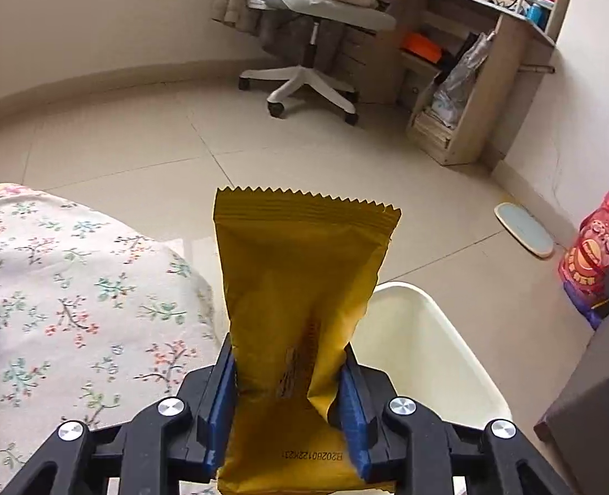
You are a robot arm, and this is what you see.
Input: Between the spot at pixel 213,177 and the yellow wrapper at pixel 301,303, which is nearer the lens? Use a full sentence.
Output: Between the yellow wrapper at pixel 301,303 and the spot at pixel 213,177, the one more in the foreground is the yellow wrapper at pixel 301,303.
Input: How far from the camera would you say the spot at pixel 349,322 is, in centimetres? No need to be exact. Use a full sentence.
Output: The camera sees the spot at pixel 349,322 at a depth of 10 cm.
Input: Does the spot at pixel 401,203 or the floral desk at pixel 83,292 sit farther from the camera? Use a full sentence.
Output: Out of the spot at pixel 401,203 and the floral desk at pixel 83,292, the one further from the camera is the spot at pixel 401,203.
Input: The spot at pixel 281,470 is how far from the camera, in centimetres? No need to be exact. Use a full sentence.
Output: The camera is separated from the spot at pixel 281,470 by 9 cm.
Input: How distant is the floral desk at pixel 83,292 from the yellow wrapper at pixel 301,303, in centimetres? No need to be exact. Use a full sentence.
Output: Measured in 3D, the distance from the yellow wrapper at pixel 301,303 to the floral desk at pixel 83,292 is 27 cm.
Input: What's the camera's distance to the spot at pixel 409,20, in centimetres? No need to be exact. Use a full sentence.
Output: The image puts the spot at pixel 409,20 at a depth of 135 cm.
